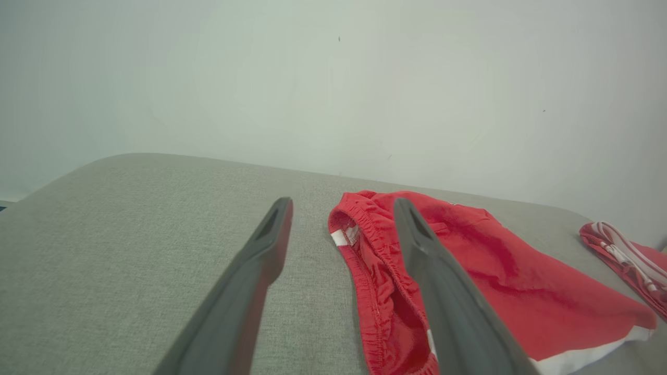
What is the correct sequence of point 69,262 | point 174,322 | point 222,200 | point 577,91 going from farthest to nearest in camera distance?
point 577,91, point 222,200, point 69,262, point 174,322

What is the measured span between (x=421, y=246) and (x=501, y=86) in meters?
0.722

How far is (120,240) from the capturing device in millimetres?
248

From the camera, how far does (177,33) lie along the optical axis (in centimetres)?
50.5

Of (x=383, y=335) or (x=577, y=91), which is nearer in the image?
(x=383, y=335)

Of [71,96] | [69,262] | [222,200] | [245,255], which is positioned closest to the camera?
[245,255]

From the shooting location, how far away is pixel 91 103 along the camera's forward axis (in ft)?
1.796

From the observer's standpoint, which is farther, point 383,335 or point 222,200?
point 222,200

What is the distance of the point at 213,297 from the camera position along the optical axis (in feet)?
0.210

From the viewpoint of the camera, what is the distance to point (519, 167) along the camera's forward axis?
0.726 meters

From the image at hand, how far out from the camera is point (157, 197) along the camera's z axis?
0.320 metres

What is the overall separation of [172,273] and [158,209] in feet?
0.364

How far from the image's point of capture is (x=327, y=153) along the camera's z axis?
2.157 feet

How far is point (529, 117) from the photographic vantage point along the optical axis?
2.153 ft

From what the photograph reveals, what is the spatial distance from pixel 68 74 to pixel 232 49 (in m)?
0.375

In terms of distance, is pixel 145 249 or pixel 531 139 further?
pixel 531 139

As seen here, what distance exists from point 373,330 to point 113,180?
397 millimetres

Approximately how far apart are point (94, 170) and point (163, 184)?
0.135 meters

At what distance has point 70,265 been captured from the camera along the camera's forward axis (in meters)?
0.214

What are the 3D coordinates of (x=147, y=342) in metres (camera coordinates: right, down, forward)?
(-0.138, 0.107, 0.176)

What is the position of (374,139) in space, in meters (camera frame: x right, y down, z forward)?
(0.103, -0.152, 0.651)

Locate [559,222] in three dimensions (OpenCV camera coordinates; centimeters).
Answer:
(46.1, 4.9, 49.6)

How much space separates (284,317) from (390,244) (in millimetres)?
128
